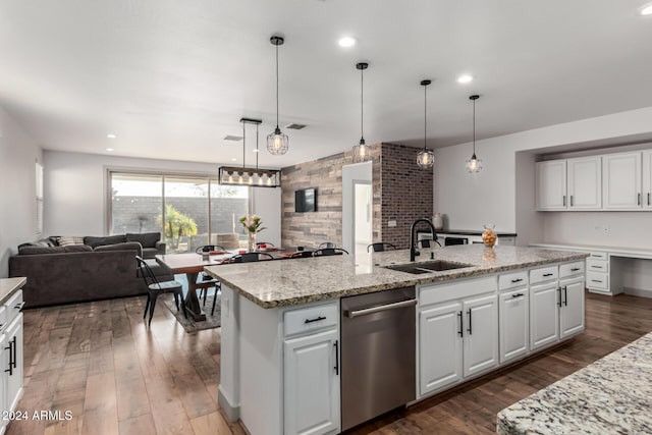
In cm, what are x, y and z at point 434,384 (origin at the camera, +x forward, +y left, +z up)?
(237, -74, -114)

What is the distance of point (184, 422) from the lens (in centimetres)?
221

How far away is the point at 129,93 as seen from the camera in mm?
3834

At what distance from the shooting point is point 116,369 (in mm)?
2963

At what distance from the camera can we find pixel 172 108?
14.5 ft

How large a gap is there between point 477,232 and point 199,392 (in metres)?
5.19

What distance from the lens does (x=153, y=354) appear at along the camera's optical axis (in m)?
3.30

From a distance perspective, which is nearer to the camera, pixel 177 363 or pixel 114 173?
pixel 177 363

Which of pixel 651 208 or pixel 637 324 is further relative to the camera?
pixel 651 208

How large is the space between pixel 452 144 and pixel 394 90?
11.1ft

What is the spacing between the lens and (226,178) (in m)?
4.78

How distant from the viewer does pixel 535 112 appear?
468 centimetres

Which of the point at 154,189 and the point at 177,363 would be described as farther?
the point at 154,189

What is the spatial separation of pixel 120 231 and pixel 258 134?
182 inches

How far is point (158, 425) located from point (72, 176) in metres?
7.34

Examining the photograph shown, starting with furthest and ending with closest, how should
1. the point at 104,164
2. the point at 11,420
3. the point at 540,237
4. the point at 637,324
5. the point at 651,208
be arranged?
the point at 104,164 → the point at 540,237 → the point at 651,208 → the point at 637,324 → the point at 11,420

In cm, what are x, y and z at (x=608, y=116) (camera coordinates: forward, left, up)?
(479, -389, 139)

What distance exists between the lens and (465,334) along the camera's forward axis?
2510 millimetres

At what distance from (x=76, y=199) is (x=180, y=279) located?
3.02 metres

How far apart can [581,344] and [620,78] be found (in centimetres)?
270

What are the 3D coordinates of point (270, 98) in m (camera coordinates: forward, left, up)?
(4.02, 0.64, 1.38)

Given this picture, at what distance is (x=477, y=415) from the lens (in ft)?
7.47

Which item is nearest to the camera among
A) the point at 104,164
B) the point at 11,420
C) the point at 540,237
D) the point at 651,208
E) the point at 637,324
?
the point at 11,420
